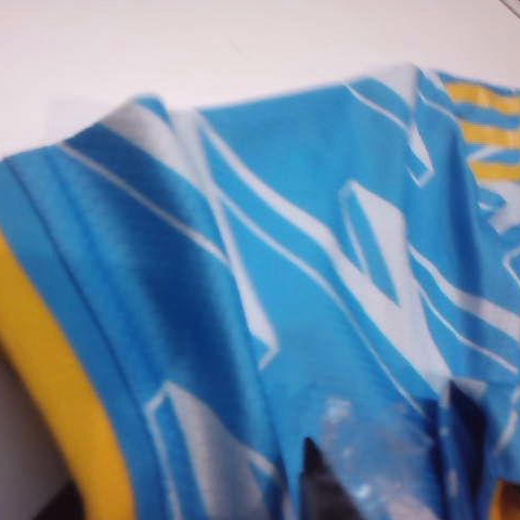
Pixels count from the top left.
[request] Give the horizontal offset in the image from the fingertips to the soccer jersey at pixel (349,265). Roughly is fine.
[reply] 4 centimetres to the right
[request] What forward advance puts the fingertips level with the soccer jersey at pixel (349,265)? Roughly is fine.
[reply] 8 centimetres
